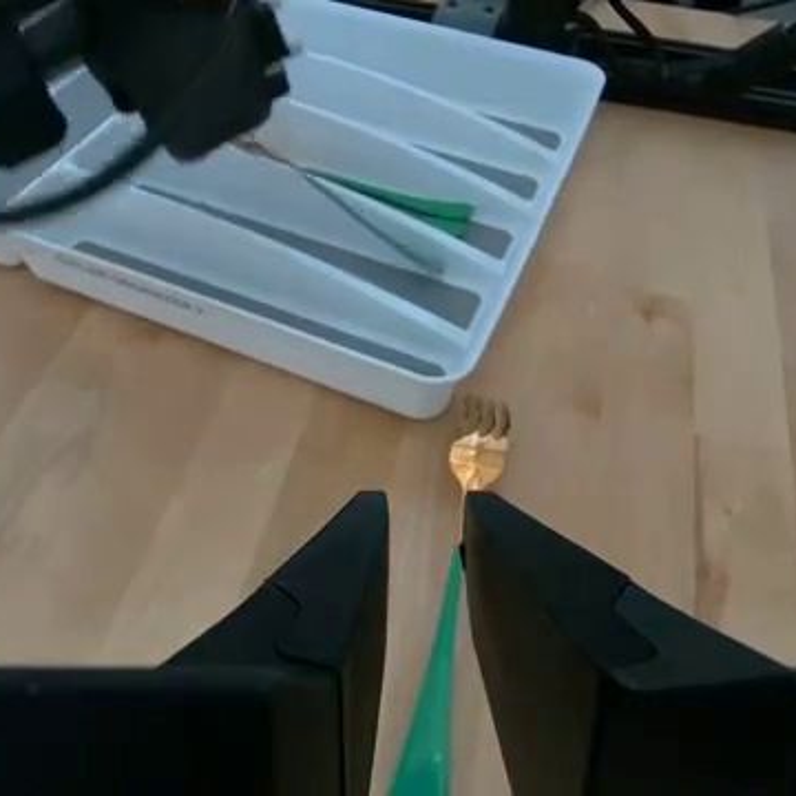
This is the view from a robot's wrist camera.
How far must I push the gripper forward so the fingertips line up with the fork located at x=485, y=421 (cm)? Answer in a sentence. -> Depth-wise, along the approach, the fork located at x=485, y=421 lies in front of the fingers by 22.7 centimeters.
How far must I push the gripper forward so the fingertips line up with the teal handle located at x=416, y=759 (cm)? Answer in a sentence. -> Depth-wise, along the approach, the teal handle located at x=416, y=759 lies in front of the fingers by 10.4 centimeters.
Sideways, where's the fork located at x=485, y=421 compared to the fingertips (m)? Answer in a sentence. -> To line the gripper up with the fork located at x=485, y=421, it needs to move 0.046 meters right.
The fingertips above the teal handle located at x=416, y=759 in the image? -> Yes.
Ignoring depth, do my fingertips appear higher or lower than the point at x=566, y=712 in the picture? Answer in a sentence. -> The fingertips are higher in the picture.
